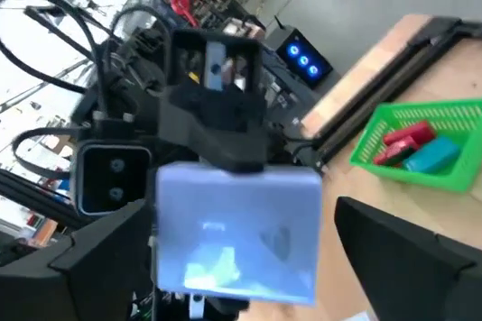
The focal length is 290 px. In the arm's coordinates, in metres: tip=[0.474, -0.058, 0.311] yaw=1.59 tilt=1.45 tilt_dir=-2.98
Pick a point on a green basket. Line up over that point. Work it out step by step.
Green basket: pixel (460, 121)
Going straight down, the gripper lands at: (248, 211)
Offset right in the picture ≈ 0.133 m
Offset up in the picture ≈ 0.272 m
Picture right, in the arm's axes = (cos(yaw), sin(yaw)) = (cos(1.59), sin(1.59)) = (-0.019, 1.000)
Picture up, in the arm's axes = (-sin(yaw), cos(yaw)) = (-1.000, -0.019)
Move = offset right · picture right + offset up · picture up = 0.133 · (-0.019, 1.000) + 0.272 · (-1.000, -0.019) = (-0.275, 0.128) m
Goal = tip + move = (0.474, -0.058) + (-0.275, 0.128) = (0.199, 0.070) m
Distance to move = √((-0.275)² + 0.128²) = 0.303 m
Already lined up (within 0.02 m)? 0.303 ≥ 0.02, so no
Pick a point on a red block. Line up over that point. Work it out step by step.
Red block: pixel (421, 131)
Going straight down, the gripper lands at: (248, 211)
Offset right in the picture ≈ 0.095 m
Offset up in the picture ≈ 0.292 m
Picture right, in the arm's axes = (cos(yaw), sin(yaw)) = (cos(1.59), sin(1.59)) = (-0.019, 1.000)
Picture up, in the arm's axes = (-sin(yaw), cos(yaw)) = (-1.000, -0.019)
Move = offset right · picture right + offset up · picture up = 0.095 · (-0.019, 1.000) + 0.292 · (-1.000, -0.019) = (-0.294, 0.089) m
Goal = tip + move = (0.474, -0.058) + (-0.294, 0.089) = (0.180, 0.031) m
Distance to move = √((-0.294)² + 0.089²) = 0.307 m
Already lined up (within 0.02 m)? 0.307 ≥ 0.02, so no
